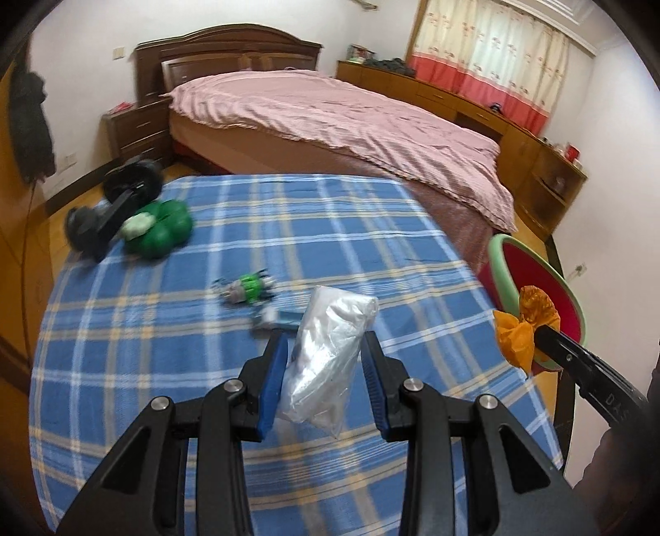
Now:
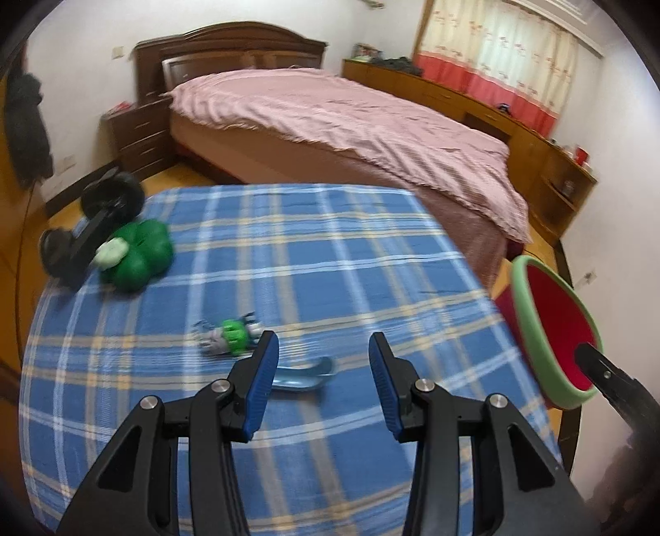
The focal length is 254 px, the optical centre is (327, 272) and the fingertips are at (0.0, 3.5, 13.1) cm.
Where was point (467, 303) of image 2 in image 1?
[449, 271]
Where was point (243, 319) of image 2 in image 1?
[257, 274]
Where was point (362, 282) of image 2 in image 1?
[356, 250]
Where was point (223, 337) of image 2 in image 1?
[242, 286]
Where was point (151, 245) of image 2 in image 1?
[174, 219]
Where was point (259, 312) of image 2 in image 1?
[270, 271]
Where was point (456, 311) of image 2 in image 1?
[439, 275]
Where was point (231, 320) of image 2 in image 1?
[247, 275]
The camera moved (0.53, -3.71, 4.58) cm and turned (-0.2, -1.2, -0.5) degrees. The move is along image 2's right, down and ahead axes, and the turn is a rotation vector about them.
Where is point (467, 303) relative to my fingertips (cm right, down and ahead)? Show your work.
In image 1: (449, 271)
Lens distortion: too large to triangulate
Depth ≈ 25.5 cm
Right of the camera ≈ 16.0 cm
Down from the camera ≈ 3.5 cm
From the fingertips = (right, down, depth) - fingertips = (16.0, 3.5, 25.5) - (0.0, 3.5, 13.1) = (16.0, 0.0, 12.4) cm
Between the fingers? no
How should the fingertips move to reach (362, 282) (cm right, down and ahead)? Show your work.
In image 1: (356, 250)
Lens distortion: small
Without the rotation = (356, 250) rotated by (0.2, 1.2, 0.5) degrees = (362, 249)
Disparity in y = 249 - 282 = -33 px
Pixels from centre = 249 - 272 = -23 px
Depth = (focal length × move down - pixels from centre × move ahead) / disparity = (254 × (-3.71) - (-23) × 4.58) / (-33) = (-942.34 - (-105.34)) / (-33) = -837 / (-33) = 25.4 cm
Right of the camera = (x - centre x) × depth / focal length = (362 - 327) × 25.4 / 254 = 3.5 cm
Down from the camera = (y - centre y) × depth / focal length = (282 - 272) × 25.4 / 254 = 1.0 cm
From the fingertips = (right, down, depth) - fingertips = (3.5, 1.0, 25.4) - (0.0, 3.5, 13.1) = (3.5, -2.5, 12.3) cm
Between the fingers? no
